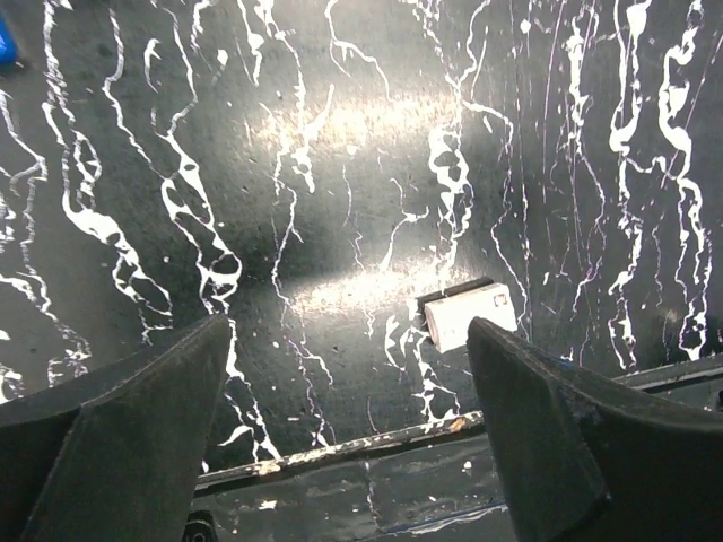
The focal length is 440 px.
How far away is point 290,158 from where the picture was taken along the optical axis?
0.270m

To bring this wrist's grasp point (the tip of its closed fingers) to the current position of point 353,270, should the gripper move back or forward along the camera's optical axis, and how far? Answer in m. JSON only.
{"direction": "forward", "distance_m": 0.139}

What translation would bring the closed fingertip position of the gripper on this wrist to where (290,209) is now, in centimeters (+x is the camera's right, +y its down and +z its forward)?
(-3.7, -5.9, 12.6)

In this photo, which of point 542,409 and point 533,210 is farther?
point 533,210

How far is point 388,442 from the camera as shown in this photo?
31.6 cm

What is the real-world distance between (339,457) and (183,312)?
148mm

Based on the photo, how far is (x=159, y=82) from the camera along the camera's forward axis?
25.0 centimetres

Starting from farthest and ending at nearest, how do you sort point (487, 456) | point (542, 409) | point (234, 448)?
point (487, 456) > point (234, 448) > point (542, 409)

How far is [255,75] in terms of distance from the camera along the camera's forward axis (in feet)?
0.846

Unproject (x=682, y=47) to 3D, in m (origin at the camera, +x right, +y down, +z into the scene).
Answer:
(0.225, -0.155, 0.299)

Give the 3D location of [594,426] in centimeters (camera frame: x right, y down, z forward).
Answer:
(3.9, 2.4, 7.0)

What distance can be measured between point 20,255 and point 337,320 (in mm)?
191

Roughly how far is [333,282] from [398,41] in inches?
6.07

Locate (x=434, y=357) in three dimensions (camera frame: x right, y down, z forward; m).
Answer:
(0.057, 0.058, 0.309)

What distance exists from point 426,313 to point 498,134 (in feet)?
0.416

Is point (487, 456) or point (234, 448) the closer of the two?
point (234, 448)

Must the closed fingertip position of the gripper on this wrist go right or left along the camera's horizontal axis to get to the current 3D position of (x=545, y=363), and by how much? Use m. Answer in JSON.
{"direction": "right", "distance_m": 0.045}

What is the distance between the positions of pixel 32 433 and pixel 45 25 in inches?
10.41

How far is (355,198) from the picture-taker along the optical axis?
28.0cm

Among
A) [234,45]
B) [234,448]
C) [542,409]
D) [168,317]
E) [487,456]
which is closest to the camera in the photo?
[542,409]

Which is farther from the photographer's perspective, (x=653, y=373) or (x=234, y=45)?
(x=653, y=373)

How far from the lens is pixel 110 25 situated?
0.241 meters

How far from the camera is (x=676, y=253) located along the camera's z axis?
0.327 metres

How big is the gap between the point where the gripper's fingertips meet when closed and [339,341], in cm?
14.9

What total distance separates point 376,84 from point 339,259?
110 mm

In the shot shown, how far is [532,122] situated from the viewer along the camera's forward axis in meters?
0.291

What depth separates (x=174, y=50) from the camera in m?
0.248
